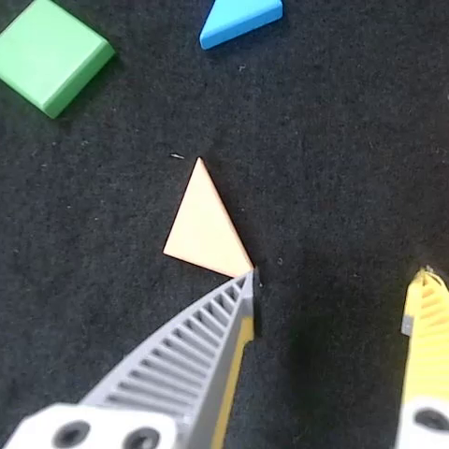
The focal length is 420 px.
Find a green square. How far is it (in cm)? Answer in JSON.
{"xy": [49, 54], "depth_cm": 15.5}
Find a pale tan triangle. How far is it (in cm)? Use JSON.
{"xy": [206, 229], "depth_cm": 14.1}
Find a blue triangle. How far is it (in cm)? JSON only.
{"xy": [240, 19], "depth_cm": 16.0}
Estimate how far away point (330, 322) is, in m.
0.14
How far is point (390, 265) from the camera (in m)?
0.14
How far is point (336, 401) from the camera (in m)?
0.14
